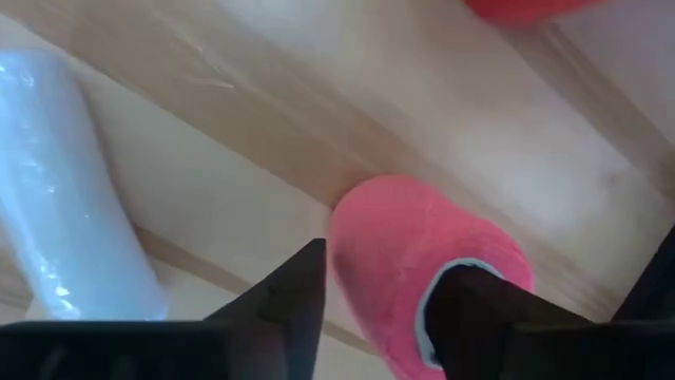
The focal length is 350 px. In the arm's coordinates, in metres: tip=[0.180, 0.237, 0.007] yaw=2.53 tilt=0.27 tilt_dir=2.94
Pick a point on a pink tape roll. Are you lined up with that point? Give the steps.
Pink tape roll: pixel (422, 243)
Spot straight below the gripper: (373, 250)
Gap right in the image ~ 0.003 m
Gap up in the image ~ 0.013 m
Image right, in the arm's axes = (cos(yaw), sin(yaw)) = (cos(2.53), sin(2.53)) = (-0.819, 0.574)
Image up, in the arm's axes = (-sin(yaw), cos(yaw)) = (-0.574, -0.819)
Move = gap right * image right + gap up * image up = 0.003 * (-0.819, 0.574) + 0.013 * (-0.574, -0.819) = (-0.010, -0.009) m
Goal = tip + move = (0.180, 0.237) + (-0.010, -0.009) = (0.170, 0.228) m
Distance to move = sqrt((-0.010)**2 + (-0.009)**2) = 0.013 m
Lined up (within 0.02 m)? 0.013 < 0.02, so yes
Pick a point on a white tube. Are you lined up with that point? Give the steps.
White tube: pixel (74, 201)
Spot straight below the gripper: (373, 250)
Gap right in the image ~ -0.081 m
Gap up in the image ~ 0.021 m
Image right, in the arm's axes = (cos(yaw), sin(yaw)) = (cos(2.53), sin(2.53)) = (-0.819, 0.574)
Image up, in the arm's axes = (-sin(yaw), cos(yaw)) = (-0.574, -0.819)
Move = gap right * image right + gap up * image up = -0.081 * (-0.819, 0.574) + 0.021 * (-0.574, -0.819) = (0.054, -0.064) m
Goal = tip + move = (0.180, 0.237) + (0.054, -0.064) = (0.234, 0.173) m
Distance to move = sqrt(0.054**2 + (-0.064)**2) = 0.084 m
Lined up (within 0.02 m)? 0.084 >= 0.02, so no
